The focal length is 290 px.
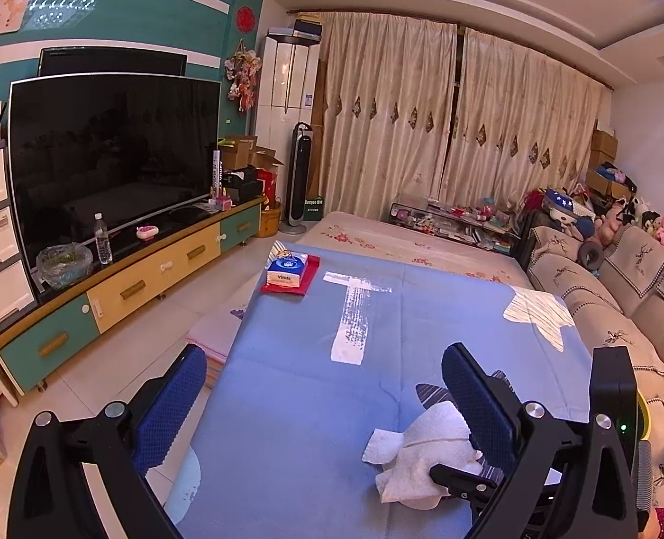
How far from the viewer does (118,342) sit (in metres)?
1.083

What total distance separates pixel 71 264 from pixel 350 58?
2.847 m

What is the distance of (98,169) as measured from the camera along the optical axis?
102.2cm

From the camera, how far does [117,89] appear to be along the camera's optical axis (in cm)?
94.2

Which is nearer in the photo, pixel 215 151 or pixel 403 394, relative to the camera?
pixel 403 394

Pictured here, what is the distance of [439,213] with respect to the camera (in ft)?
8.430

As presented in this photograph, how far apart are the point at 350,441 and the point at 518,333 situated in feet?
1.160

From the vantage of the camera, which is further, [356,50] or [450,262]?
[356,50]

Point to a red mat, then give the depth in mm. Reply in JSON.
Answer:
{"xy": [311, 271], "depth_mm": 502}

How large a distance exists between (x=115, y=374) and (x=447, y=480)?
130.1 cm

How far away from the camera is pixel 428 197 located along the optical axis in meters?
2.784

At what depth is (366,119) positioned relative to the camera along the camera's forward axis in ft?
8.414

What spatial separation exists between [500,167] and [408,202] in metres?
1.044

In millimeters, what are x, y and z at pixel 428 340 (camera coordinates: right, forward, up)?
(136, 387, -99)

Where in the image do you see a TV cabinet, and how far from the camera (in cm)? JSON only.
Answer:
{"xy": [134, 283], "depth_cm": 116.9}

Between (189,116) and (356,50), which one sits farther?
(356,50)

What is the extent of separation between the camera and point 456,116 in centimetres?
235.5

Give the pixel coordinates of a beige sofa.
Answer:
[632, 298]

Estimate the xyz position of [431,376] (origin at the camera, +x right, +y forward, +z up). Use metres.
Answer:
(0.122, 0.326, -0.130)

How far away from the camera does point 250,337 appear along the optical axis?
34.8cm
